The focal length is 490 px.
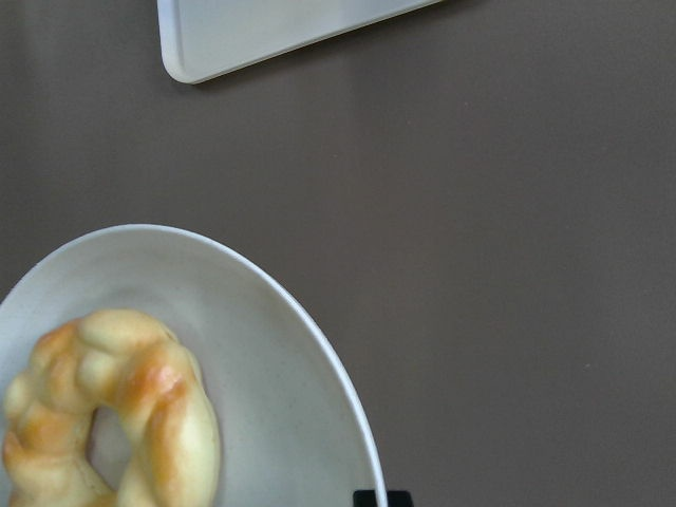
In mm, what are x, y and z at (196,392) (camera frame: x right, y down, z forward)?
(-51, 51, 176)

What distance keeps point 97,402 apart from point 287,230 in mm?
238

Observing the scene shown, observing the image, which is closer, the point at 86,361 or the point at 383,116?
the point at 86,361

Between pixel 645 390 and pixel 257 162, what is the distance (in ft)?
1.08

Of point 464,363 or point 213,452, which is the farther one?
point 464,363

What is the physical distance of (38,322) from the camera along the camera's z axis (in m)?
0.20

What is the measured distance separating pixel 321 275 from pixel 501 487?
0.649ft

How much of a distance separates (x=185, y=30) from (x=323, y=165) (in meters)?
0.20

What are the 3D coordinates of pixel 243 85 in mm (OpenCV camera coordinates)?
(-84, -147, 429)

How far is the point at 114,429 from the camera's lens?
19.3 cm

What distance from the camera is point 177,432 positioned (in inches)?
6.48

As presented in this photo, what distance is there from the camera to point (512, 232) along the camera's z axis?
1.098 feet

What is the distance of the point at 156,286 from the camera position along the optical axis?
191mm

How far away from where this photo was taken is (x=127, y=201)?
48.0 cm

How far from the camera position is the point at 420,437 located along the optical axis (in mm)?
355

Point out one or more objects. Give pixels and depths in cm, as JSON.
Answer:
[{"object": "donut", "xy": [158, 400], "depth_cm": 16.9}]

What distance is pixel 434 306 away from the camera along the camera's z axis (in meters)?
0.35

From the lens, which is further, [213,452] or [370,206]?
[370,206]
